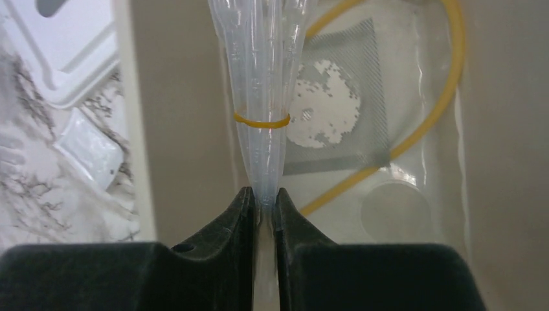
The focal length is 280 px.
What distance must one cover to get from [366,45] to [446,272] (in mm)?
251

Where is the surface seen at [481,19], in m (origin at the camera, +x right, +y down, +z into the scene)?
(0.126, -0.085, 0.170)

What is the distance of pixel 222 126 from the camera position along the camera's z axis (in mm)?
237

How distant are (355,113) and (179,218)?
17.3 cm

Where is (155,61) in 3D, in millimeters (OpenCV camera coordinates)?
(-70, -55, 161)

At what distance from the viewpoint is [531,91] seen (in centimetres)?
13.6

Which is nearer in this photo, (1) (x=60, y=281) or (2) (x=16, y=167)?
(1) (x=60, y=281)

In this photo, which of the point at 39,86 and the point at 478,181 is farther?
the point at 39,86

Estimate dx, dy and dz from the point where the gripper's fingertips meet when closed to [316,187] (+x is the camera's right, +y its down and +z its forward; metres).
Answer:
(0.044, 0.010, 0.121)

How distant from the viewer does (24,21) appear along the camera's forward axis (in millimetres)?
330

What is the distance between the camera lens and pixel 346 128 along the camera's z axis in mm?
257

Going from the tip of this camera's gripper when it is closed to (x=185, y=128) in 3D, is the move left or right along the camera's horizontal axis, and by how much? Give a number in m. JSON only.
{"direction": "left", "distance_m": 0.054}

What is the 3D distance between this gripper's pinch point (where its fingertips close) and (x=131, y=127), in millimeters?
81

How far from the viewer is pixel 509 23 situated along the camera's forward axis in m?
0.15

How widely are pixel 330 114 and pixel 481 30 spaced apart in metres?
0.12

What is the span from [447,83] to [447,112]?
0.02 metres

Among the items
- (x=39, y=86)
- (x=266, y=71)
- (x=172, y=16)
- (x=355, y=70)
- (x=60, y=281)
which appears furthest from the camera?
(x=39, y=86)

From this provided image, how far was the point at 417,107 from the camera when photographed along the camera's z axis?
24.2 cm

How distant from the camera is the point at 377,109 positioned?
246mm

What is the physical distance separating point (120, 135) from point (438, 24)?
0.34 metres

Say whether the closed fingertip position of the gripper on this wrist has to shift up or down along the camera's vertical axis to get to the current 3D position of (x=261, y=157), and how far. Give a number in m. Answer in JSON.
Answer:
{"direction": "up", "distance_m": 0.019}

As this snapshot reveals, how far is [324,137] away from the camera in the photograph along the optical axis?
26.4 cm

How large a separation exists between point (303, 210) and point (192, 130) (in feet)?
0.45

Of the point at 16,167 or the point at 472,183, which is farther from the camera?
the point at 16,167

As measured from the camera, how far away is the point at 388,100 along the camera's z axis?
245 millimetres

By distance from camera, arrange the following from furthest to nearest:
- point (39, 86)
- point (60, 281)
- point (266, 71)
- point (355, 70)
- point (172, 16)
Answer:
point (39, 86) → point (355, 70) → point (172, 16) → point (266, 71) → point (60, 281)

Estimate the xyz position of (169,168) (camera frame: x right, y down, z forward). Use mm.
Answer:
(-63, 6, 167)
